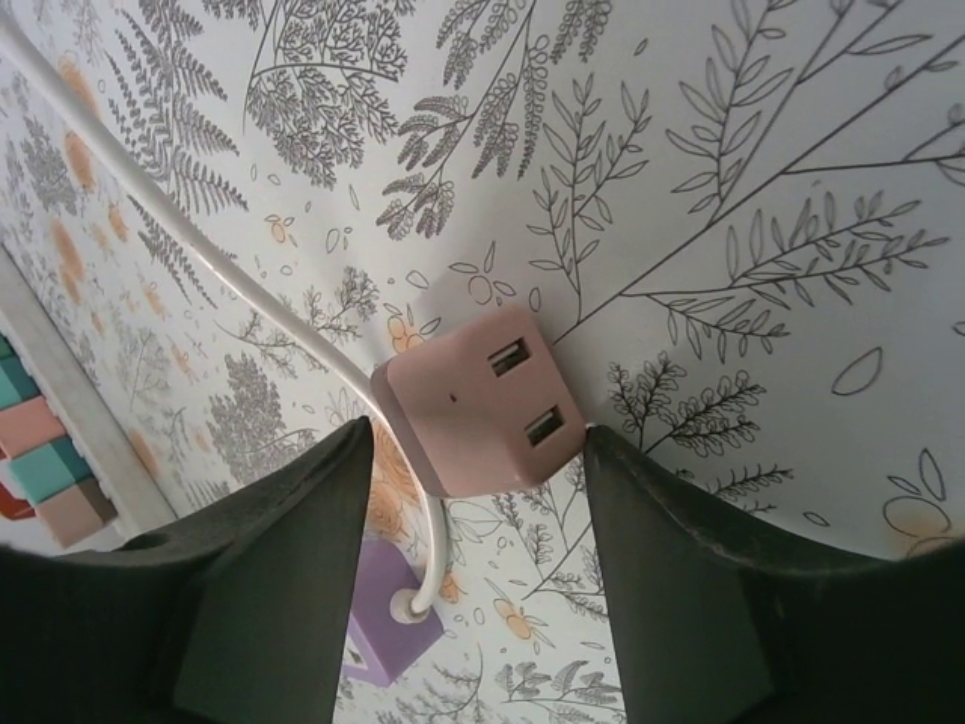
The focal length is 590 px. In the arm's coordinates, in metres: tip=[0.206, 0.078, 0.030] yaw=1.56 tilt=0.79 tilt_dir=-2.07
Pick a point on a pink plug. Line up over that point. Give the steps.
Pink plug: pixel (477, 403)
Where the gripper would land: (478, 435)
Error right in the image ≈ 0.006 m
Error up in the image ≈ 0.017 m
Image right, in the arm's axes = (cos(yaw), sin(yaw)) = (cos(1.56), sin(1.56)) = (0.011, 1.000)
Image up, in the arm's axes = (-sin(yaw), cos(yaw)) = (-1.000, 0.011)
Move = error right * image right + error up * image up = 0.006 * (0.011, 1.000) + 0.017 * (-1.000, 0.011) = (-0.017, 0.006) m
Goal = tip + move = (0.206, 0.078) + (-0.017, 0.006) = (0.189, 0.084) m
Distance to move = sqrt((-0.017)^2 + 0.006^2) = 0.018 m
Lined up before the move (within 0.02 m)? 0.018 < 0.02, so yes
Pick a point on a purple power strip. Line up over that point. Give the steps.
Purple power strip: pixel (383, 647)
Where the gripper would land: (478, 435)
Error right in the image ≈ -0.051 m
Error up in the image ≈ -0.134 m
Image right, in the arm's axes = (cos(yaw), sin(yaw)) = (cos(1.56), sin(1.56)) = (0.011, 1.000)
Image up, in the arm's axes = (-sin(yaw), cos(yaw)) = (-1.000, 0.011)
Move = error right * image right + error up * image up = -0.051 * (0.011, 1.000) + (-0.134) * (-1.000, 0.011) = (0.133, -0.052) m
Goal = tip + move = (0.206, 0.078) + (0.133, -0.052) = (0.339, 0.026) m
Distance to move = sqrt(0.133^2 + (-0.052)^2) = 0.143 m
Lined up before the move (within 0.02 m)? 0.143 >= 0.02, so no
